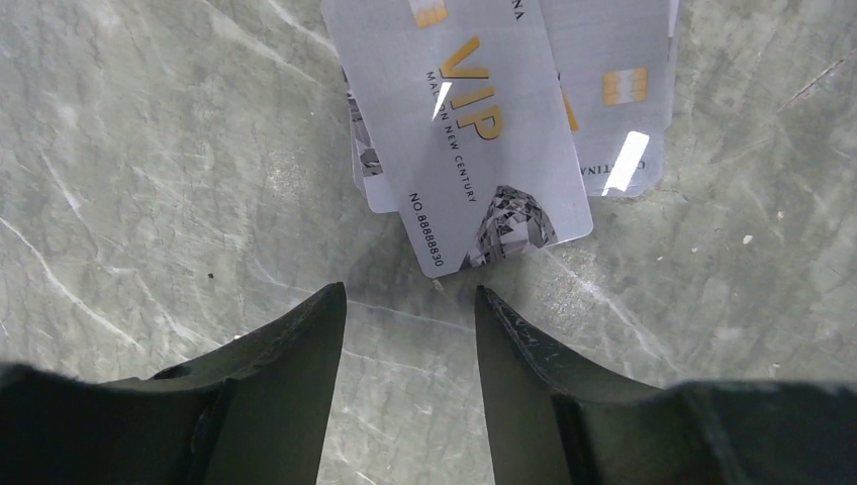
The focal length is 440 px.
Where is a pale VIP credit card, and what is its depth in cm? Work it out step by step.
Position in the image: (454, 83)
Opposite edges: (372, 141), (560, 90)
Size in the image = sqrt((560 - 372)^2 + (141 - 90)^2) = 195 px
True size: about 5.4 cm
Distance from the camera = focal length * true size / size in the image = 440 * 5.4 / 195 = 12.2 cm
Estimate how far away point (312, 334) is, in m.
0.11
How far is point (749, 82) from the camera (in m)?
0.12
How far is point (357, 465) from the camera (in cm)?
18.9
